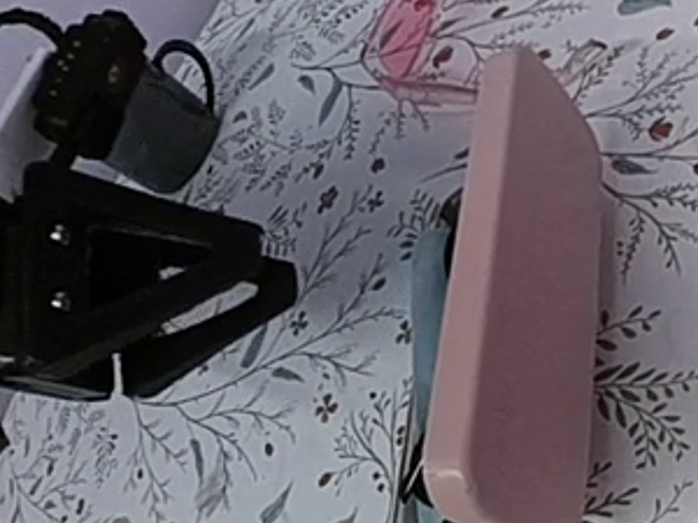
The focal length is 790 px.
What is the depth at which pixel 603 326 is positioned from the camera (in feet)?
0.903

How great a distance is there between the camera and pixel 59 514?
53.2 cm

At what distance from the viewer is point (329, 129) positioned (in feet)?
1.633

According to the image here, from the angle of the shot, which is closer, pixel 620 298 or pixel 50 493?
pixel 620 298

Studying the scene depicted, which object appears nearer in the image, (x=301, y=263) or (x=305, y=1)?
(x=301, y=263)

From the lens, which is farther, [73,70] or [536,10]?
[536,10]

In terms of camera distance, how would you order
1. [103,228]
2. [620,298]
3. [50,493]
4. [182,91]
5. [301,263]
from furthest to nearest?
[182,91], [50,493], [301,263], [620,298], [103,228]

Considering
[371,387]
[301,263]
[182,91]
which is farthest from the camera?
[182,91]

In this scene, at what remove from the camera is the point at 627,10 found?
1.143 ft

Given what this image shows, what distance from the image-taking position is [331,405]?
367 millimetres

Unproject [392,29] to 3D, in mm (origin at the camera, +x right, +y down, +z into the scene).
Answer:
(25, -151, 501)

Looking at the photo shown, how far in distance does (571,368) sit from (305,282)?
0.709ft

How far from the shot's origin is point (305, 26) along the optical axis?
2.016ft

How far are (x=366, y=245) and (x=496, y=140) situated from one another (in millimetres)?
173

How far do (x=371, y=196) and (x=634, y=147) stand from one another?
15.9 centimetres

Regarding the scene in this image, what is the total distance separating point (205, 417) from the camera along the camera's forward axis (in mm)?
444

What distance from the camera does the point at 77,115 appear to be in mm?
281

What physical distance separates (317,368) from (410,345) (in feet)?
0.201

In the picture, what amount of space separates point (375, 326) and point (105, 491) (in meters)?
0.245

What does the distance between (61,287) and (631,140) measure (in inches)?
8.79

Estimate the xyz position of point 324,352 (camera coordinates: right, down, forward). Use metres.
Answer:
(-0.012, 0.044, 0.390)

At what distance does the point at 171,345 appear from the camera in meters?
0.292

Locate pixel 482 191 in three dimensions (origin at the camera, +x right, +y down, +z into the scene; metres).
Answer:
(0.039, -0.021, 0.230)
